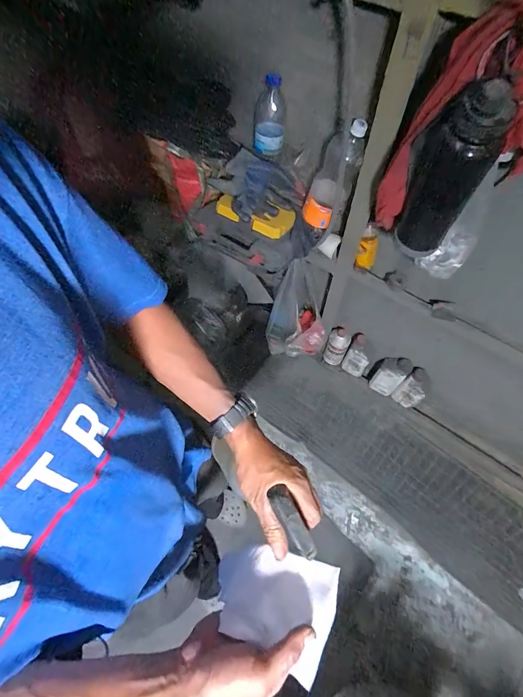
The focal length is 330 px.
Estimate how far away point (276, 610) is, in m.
0.368
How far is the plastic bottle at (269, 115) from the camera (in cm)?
79.0
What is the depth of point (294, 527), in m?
0.370
